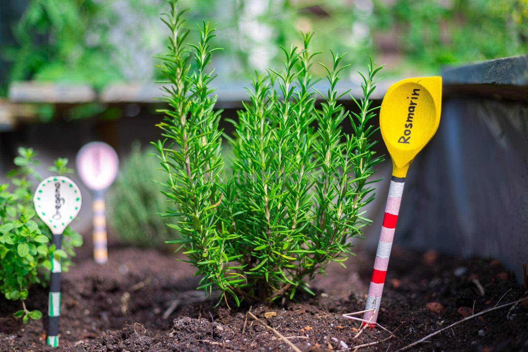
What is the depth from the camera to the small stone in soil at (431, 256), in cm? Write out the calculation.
Edges: (430, 249), (430, 265)
Physical span across the line of sight ≈ 2.5 cm
Span in the image = 265 − 249 = 16 px
Focal length ≈ 740 px
Depth = focal length × physical span ÷ span in the image = 740 × 2.5 ÷ 16 = 115.6 cm
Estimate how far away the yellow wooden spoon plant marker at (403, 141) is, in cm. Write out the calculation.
Edges: (395, 82), (375, 325)
Physical span across the line of sight ≈ 26.8 cm
Span in the image = √((395 − 375)² + (325 − 82)²) = 244 px
Depth = focal length × physical span ÷ span in the image = 740 × 26.8 ÷ 244 = 81.3 cm
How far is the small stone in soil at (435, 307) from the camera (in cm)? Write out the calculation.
Edges: (425, 305), (443, 308)
Physical span across the line of sight ≈ 2.1 cm
Span in the image = √((443 − 425)² + (308 − 305)²) = 18 px
Depth = focal length × physical span ÷ span in the image = 740 × 2.1 ÷ 18 = 86.3 cm
